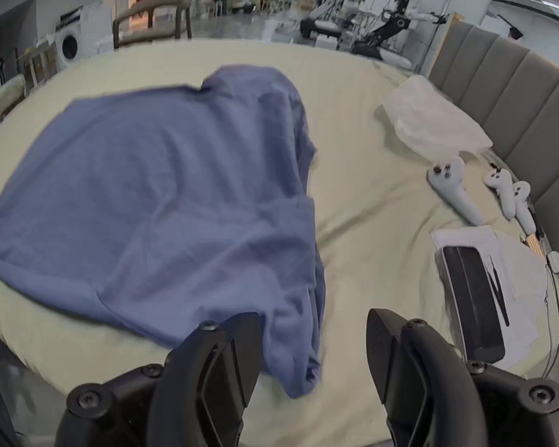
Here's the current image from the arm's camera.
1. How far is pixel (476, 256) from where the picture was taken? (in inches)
9
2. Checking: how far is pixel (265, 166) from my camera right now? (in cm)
30
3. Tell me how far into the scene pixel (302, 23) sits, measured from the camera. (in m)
2.83
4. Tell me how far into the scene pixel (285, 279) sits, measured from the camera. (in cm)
20
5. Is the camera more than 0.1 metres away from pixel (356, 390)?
yes
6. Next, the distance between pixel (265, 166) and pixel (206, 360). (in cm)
26
